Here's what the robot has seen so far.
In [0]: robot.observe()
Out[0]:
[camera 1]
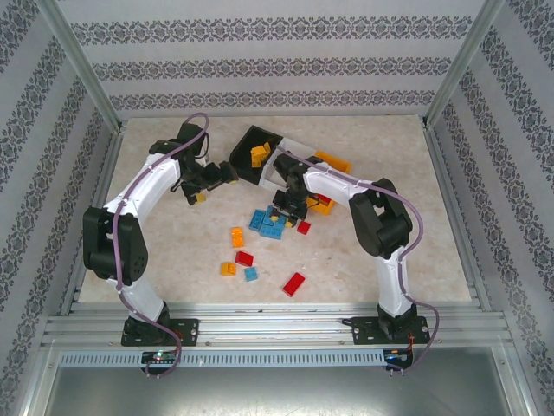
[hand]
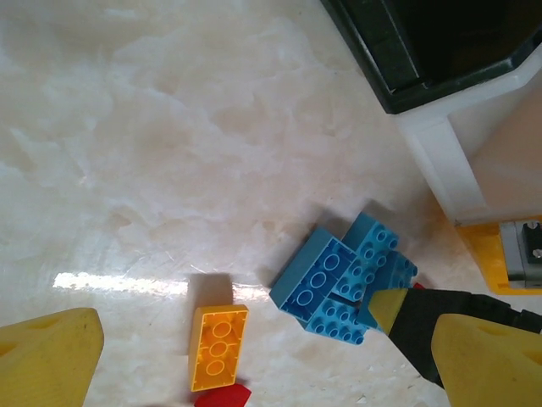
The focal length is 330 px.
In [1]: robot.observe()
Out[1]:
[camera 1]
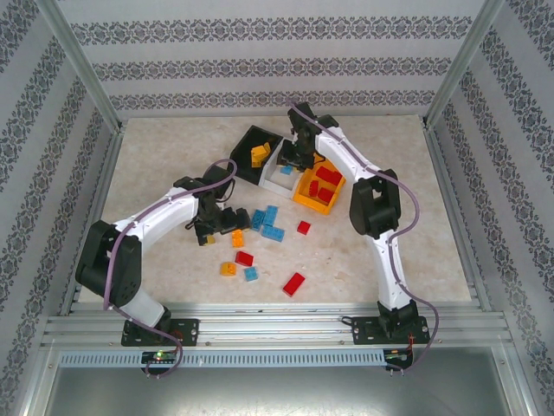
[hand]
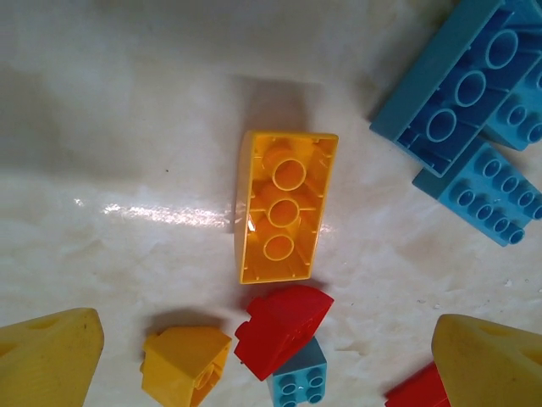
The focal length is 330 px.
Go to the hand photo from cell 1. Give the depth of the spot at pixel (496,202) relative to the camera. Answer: approx. 15.8 centimetres
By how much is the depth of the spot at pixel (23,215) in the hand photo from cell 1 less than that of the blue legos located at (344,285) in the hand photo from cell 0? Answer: 12.2 centimetres
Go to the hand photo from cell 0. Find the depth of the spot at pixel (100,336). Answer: approx. 9.3 centimetres
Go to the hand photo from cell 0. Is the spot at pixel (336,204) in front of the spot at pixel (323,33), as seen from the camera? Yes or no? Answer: no
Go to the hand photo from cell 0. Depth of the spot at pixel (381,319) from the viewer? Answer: approx. 23.3 centimetres
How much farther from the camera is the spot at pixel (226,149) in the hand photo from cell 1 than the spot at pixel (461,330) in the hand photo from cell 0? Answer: 5.4 centimetres
